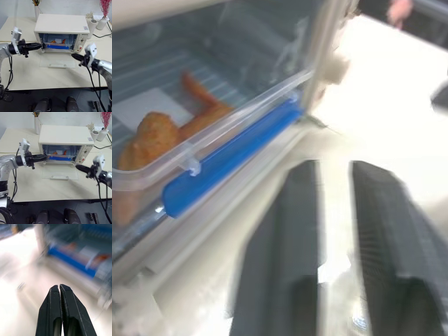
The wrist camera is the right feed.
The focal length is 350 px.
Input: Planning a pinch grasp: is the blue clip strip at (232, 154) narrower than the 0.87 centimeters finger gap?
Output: No.
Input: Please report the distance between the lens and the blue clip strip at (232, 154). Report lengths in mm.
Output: Roughly 260 millimeters.
